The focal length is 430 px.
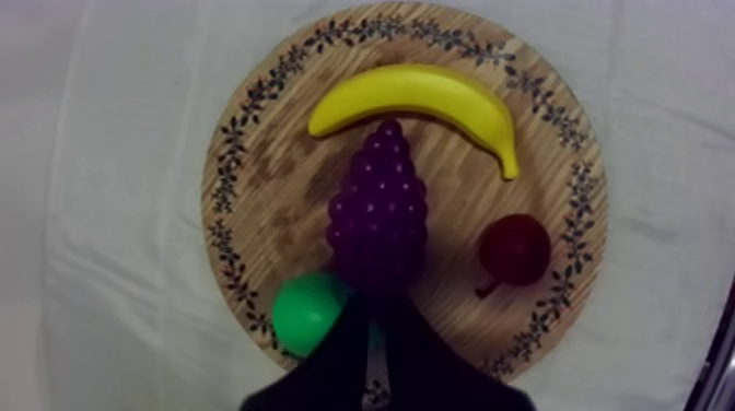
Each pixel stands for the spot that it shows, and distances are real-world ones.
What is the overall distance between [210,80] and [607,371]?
429 millimetres

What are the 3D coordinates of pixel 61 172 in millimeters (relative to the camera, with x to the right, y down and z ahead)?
(-365, -44, 408)

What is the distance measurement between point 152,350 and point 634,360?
467 millimetres

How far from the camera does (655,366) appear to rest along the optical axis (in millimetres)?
282

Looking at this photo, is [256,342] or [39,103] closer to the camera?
[256,342]

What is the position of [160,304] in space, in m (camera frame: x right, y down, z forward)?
(-0.209, 0.096, 0.384)

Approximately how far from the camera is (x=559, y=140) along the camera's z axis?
0.928 feet

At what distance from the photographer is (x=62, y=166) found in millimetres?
407

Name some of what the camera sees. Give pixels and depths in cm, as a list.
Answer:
- pear [310, 313]: 27.7 cm
- grapes [378, 213]: 27.3 cm

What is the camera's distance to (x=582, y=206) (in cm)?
28.1

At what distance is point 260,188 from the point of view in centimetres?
34.3

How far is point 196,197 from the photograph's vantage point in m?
0.36

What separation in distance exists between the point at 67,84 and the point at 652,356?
0.67m

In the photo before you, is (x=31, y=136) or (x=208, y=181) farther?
(x=31, y=136)

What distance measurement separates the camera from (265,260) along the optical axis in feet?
1.14

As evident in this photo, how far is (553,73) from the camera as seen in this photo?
0.911 ft

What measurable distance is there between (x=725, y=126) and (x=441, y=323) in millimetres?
297

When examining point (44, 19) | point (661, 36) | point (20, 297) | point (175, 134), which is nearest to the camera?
point (661, 36)
